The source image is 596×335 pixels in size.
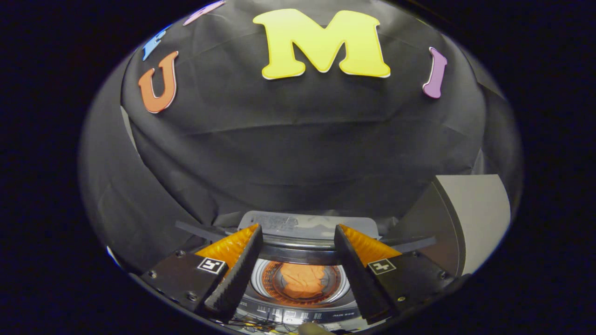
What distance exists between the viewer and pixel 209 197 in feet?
2.63

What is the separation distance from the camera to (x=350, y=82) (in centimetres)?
34.0

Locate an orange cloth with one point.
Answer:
(302, 280)

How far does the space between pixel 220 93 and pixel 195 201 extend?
0.79 meters

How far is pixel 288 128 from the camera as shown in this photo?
0.46 metres

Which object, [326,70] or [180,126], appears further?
[180,126]

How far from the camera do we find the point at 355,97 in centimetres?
37.4

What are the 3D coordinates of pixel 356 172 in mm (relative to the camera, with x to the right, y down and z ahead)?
(230, 14, 604)

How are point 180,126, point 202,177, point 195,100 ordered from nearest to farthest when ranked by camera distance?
point 195,100
point 180,126
point 202,177

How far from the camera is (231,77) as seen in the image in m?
0.33

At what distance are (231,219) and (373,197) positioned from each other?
3.172 ft

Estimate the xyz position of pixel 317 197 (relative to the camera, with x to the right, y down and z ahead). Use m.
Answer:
(0.076, 0.158, 0.741)

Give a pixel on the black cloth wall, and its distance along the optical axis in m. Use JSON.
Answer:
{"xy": [298, 149], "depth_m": 0.524}

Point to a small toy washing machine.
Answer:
(298, 316)

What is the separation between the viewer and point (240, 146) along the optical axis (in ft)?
1.71

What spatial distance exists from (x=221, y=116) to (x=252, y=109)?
0.402ft

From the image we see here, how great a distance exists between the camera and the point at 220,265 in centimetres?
6.2

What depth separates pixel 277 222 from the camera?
1.067 ft

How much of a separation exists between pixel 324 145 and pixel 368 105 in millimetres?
220
